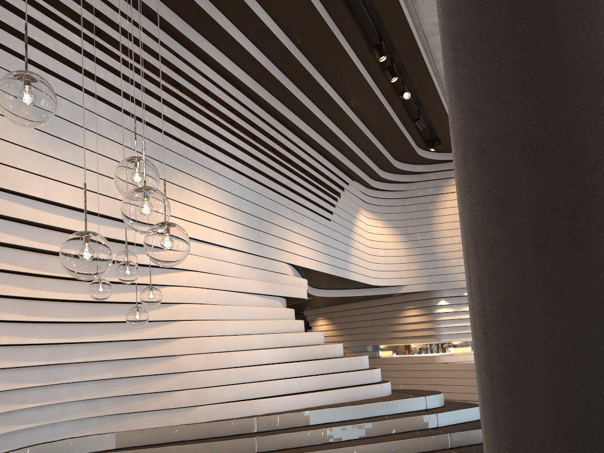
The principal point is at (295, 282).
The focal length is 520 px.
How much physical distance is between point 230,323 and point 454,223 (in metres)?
8.25

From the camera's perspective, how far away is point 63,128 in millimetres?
4216

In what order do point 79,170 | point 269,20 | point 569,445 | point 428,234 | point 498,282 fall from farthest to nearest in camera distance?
point 428,234 > point 269,20 > point 79,170 > point 498,282 > point 569,445

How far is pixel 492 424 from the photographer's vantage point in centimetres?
70

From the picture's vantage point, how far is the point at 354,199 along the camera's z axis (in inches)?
457

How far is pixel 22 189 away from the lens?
3.80m

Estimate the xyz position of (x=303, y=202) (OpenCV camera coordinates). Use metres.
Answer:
(0.13, -1.35, 8.78)

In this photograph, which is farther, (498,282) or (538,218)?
(498,282)

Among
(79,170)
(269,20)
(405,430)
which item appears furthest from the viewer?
(269,20)

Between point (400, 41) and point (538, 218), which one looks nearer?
point (538, 218)

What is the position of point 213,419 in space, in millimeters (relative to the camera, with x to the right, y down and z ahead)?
(-870, 1444, 5510)

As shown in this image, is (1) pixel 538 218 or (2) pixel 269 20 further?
(2) pixel 269 20

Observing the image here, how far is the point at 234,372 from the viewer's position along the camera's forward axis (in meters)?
5.74

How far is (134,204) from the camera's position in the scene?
1.75 meters

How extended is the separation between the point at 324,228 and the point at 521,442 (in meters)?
9.02

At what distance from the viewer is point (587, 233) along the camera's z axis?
584mm

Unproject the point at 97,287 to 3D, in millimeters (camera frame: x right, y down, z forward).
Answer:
(-1451, 35, 3794)

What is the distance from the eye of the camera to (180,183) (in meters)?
5.60

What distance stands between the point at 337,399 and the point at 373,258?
256 inches

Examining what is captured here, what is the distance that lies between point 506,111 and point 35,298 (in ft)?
14.3

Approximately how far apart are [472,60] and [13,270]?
3974 mm

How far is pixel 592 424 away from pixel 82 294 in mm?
4600

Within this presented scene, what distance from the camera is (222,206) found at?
20.8ft
